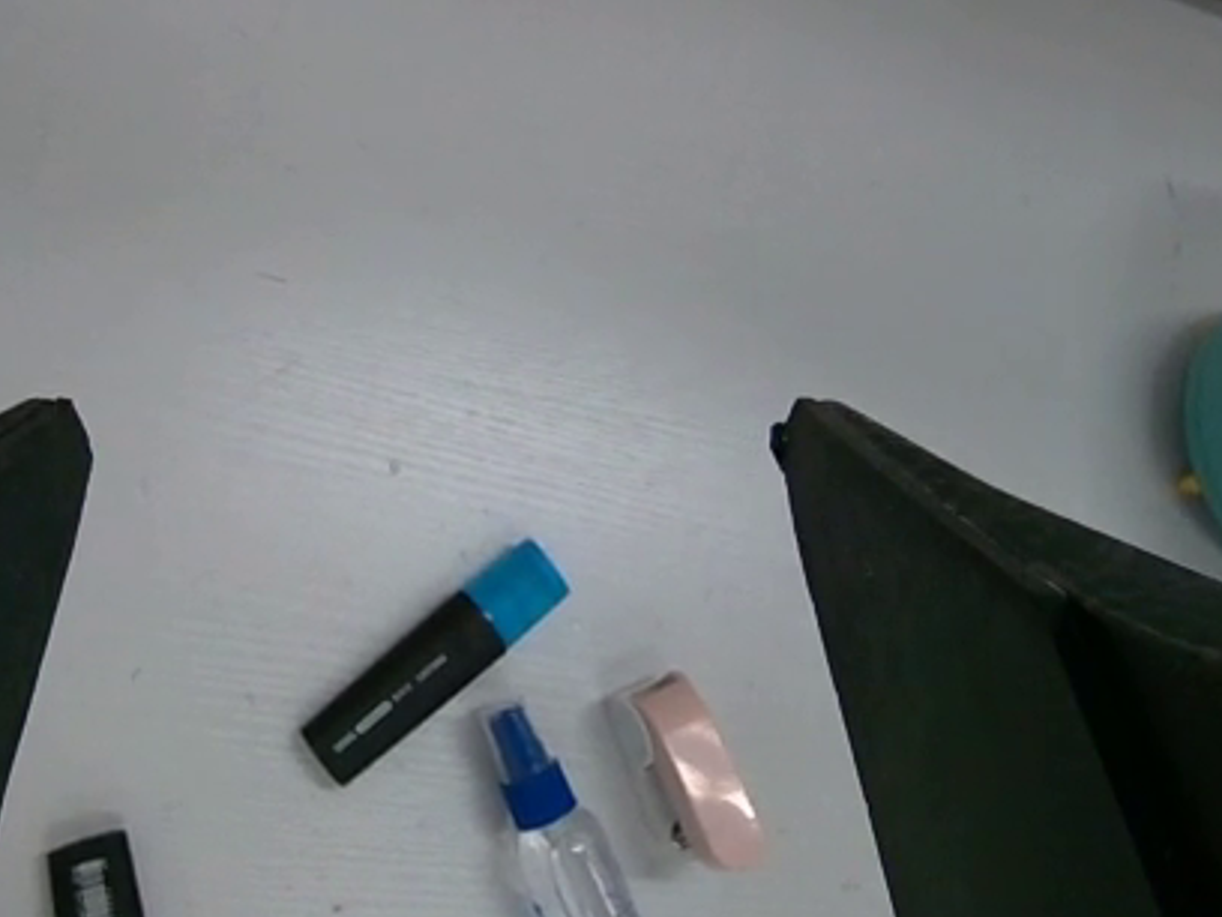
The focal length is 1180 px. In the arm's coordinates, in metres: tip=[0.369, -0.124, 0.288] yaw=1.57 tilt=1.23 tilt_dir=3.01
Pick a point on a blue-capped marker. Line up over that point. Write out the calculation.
Blue-capped marker: at (507, 600)
Going straight down, the gripper lands at: (198, 583)
Gap right in the image ≈ 0.106 m
Gap up in the image ≈ -0.005 m
Image right, in the arm's axes = (cos(yaw), sin(yaw)) = (cos(1.57), sin(1.57)) = (0.001, 1.000)
Image up, in the arm's axes = (-sin(yaw), cos(yaw)) = (-1.000, 0.001)
Move = gap right × image right + gap up × image up = 0.106 × (0.001, 1.000) + (-0.005) × (-1.000, 0.001) = (0.005, 0.106) m
New position = tip + move = (0.369, -0.124) + (0.005, 0.106) = (0.374, -0.018) m
Length of the move = √(0.005² + 0.106²) = 0.106 m
Lined up already (within 0.02 m)? 0.106 ≥ 0.02, so no
